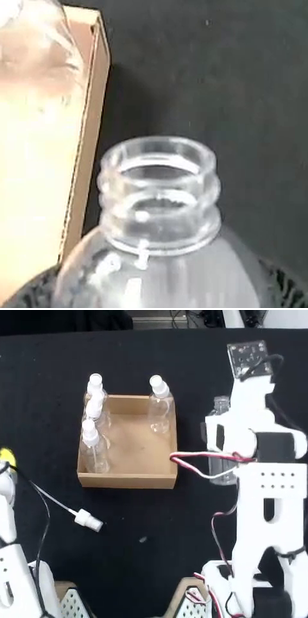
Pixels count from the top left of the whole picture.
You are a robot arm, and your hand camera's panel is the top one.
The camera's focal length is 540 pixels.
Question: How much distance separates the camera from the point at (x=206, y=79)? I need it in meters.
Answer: 0.286 meters

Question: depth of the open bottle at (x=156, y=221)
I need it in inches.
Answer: 4.0 inches

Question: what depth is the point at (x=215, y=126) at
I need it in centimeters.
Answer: 28.0 centimeters

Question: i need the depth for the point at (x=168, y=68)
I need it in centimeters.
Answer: 28.9 centimeters

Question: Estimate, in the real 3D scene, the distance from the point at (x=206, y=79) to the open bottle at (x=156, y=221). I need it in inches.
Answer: 7.6 inches

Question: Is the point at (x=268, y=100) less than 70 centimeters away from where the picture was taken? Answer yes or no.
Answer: yes

